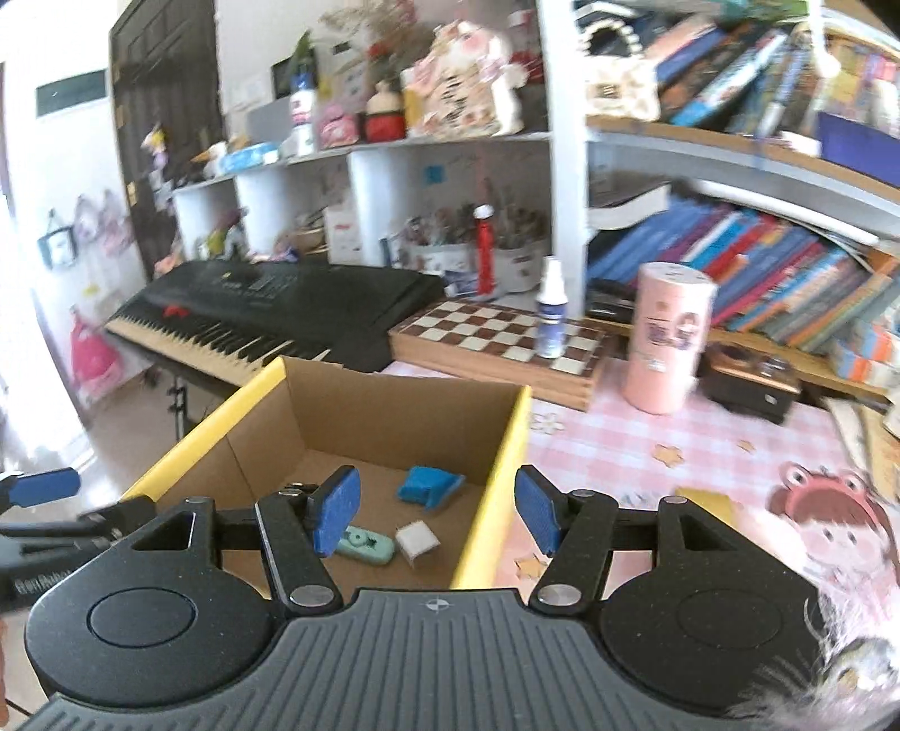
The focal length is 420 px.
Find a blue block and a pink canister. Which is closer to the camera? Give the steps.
Blue block: pixel (428, 485), depth ~ 35.5 cm
Pink canister: pixel (669, 338), depth ~ 39.5 cm
Comparison: 35.5 < 39.5
Closer to the camera: blue block
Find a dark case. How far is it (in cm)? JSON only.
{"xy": [747, 383], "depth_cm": 40.1}
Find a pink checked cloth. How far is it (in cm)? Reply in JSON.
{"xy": [702, 450], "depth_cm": 38.1}
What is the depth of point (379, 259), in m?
0.832
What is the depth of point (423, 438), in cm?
36.7
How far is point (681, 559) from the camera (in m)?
0.059
